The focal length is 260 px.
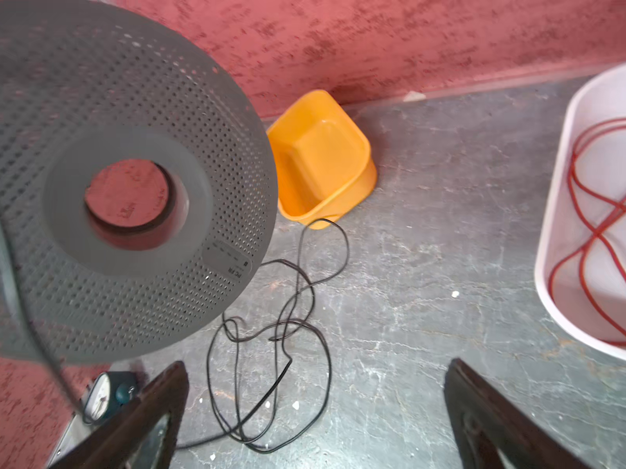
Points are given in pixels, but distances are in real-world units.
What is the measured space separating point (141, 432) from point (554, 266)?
327 millimetres

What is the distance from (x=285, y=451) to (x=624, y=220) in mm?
429

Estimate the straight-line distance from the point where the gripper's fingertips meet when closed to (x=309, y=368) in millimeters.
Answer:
294

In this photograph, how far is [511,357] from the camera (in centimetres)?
25.6

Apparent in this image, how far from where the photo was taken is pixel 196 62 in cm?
16.1

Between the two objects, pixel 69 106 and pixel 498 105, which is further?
pixel 498 105

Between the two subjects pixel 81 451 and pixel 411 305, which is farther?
pixel 411 305

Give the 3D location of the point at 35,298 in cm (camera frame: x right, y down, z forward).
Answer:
(-14.7, 3.2, 14.0)

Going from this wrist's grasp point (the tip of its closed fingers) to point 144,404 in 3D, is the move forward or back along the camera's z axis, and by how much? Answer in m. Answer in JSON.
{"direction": "back", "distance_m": 0.020}

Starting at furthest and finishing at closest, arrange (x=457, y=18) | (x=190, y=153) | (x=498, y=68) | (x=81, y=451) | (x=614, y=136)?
1. (x=498, y=68)
2. (x=457, y=18)
3. (x=614, y=136)
4. (x=190, y=153)
5. (x=81, y=451)

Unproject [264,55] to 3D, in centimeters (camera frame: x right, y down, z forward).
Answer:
(-9.6, -33.4, 51.7)

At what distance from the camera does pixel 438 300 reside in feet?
1.012

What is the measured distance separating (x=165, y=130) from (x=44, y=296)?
0.352 ft

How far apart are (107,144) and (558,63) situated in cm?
49.6

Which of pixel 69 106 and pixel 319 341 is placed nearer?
pixel 69 106

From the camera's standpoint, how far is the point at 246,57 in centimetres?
54.2

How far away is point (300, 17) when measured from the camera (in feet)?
1.354

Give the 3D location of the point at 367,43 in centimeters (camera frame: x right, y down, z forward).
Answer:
(8.6, -28.3, 41.1)

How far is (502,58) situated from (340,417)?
489mm

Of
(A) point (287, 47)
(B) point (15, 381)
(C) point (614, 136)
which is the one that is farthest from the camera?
(B) point (15, 381)

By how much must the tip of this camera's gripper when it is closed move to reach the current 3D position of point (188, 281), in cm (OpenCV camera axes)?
(-8.9, -1.7, 9.6)

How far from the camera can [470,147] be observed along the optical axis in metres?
0.354

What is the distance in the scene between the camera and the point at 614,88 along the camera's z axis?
245mm

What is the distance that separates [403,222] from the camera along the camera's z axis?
36.7 centimetres

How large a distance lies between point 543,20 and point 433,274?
307 mm

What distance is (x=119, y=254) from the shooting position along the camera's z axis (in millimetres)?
161

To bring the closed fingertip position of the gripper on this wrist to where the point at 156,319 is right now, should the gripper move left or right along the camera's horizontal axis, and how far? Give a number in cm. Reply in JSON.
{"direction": "left", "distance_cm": 10.7}
